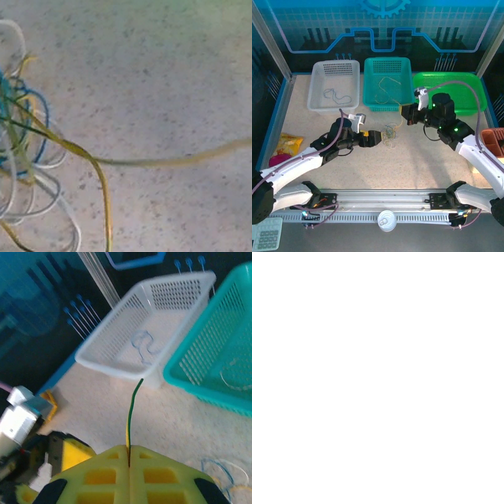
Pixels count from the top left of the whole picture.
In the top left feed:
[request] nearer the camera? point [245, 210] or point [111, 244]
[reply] Of point [245, 210] and point [111, 244], the shallower in depth is point [111, 244].
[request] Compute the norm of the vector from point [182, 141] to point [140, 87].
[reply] Point [140, 87] lies at a distance from point [182, 141] of about 5.0 cm.
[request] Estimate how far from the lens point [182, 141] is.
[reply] Point [182, 141] is at a depth of 35.4 cm.
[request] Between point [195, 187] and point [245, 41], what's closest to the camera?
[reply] Looking at point [195, 187] and point [245, 41], the camera sits closer to point [195, 187].
